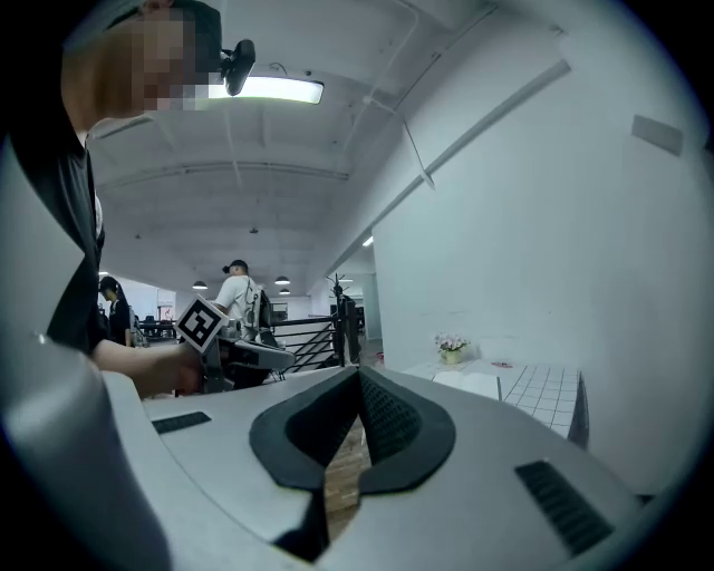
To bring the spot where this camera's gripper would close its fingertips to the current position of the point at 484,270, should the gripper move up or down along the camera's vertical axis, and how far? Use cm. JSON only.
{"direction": "up", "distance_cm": 12.9}

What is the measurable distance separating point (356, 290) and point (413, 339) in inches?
144.47

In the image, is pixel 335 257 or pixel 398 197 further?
pixel 335 257

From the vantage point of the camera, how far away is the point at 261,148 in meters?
1.905

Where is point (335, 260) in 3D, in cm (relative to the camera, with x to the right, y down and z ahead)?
(-50.2, -49.3, 354.1)

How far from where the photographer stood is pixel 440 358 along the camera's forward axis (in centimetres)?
98.6

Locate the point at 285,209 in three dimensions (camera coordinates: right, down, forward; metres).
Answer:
(-1.683, -1.701, 3.478)

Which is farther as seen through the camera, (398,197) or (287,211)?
(287,211)

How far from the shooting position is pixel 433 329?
1217 millimetres

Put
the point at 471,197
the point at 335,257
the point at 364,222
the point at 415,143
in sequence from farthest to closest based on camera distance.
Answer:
1. the point at 335,257
2. the point at 364,222
3. the point at 415,143
4. the point at 471,197

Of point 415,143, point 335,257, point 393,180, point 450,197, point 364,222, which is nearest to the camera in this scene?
point 450,197

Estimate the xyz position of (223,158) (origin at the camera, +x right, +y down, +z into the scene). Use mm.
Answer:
(-2088, -1930, 1816)

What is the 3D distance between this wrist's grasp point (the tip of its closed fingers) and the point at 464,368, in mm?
962

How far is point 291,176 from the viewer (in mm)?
2653

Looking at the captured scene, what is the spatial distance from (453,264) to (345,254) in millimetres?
2335

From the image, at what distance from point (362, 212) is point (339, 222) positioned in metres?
1.025

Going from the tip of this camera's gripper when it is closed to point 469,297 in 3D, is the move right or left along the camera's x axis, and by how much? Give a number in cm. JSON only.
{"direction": "right", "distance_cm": 69.9}

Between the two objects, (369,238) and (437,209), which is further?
(369,238)

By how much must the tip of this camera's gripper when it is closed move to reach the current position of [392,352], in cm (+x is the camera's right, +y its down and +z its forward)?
(37.1, 70.6, 163.1)

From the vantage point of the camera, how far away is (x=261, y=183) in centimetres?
262.4

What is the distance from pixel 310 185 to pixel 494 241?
10.598 ft

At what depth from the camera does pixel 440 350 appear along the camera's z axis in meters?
0.892

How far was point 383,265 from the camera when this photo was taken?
6.278ft

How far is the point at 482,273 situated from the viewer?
0.857m

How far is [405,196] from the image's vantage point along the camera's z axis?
1.486 meters

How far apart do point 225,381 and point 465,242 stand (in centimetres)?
123.7

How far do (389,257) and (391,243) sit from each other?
5.67 inches
